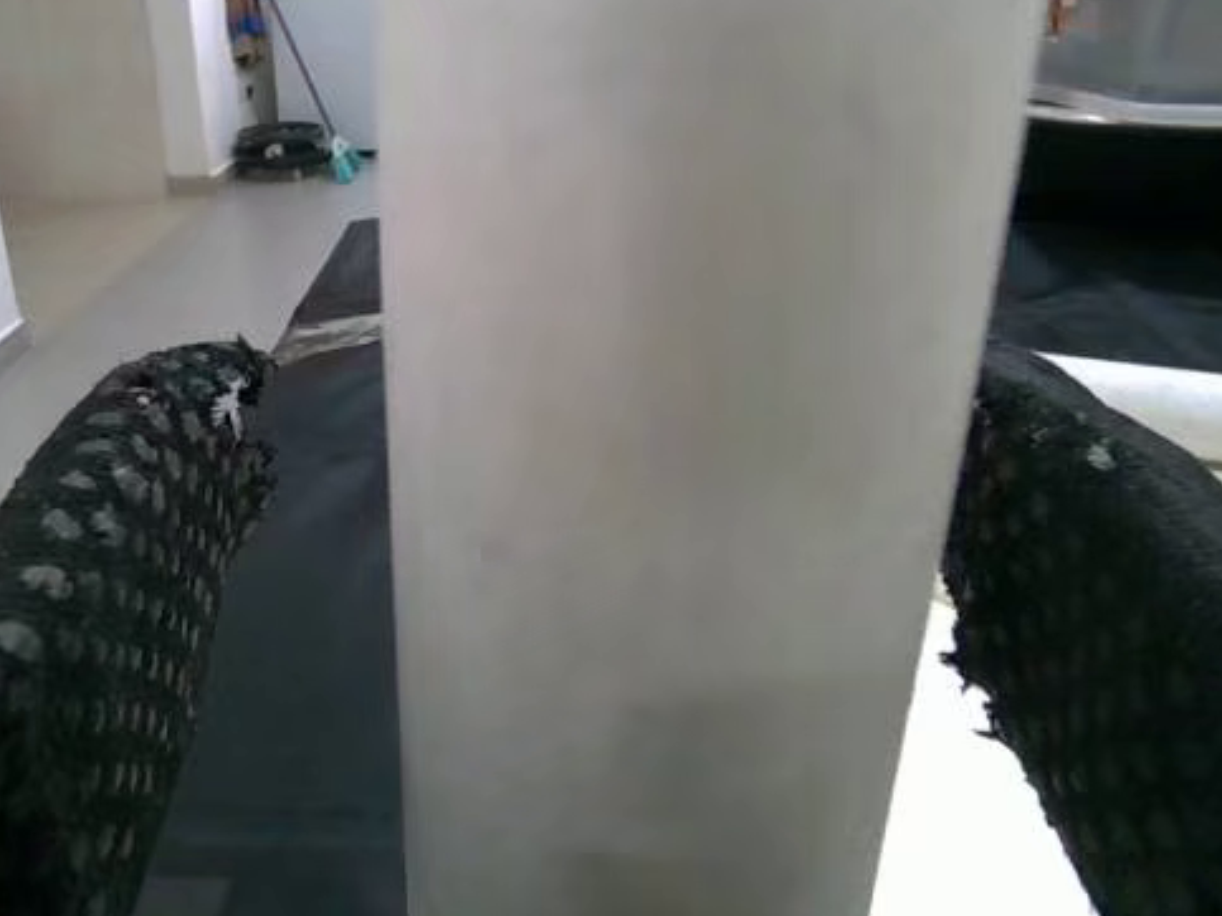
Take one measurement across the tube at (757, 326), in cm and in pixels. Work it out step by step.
Physical size: about 3.8 cm
Edges: (388, 326), (985, 326)
Size in pixels = 985 - 388 = 597 px
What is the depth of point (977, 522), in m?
0.081
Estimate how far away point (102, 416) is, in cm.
8.0
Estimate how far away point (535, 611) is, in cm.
6.7
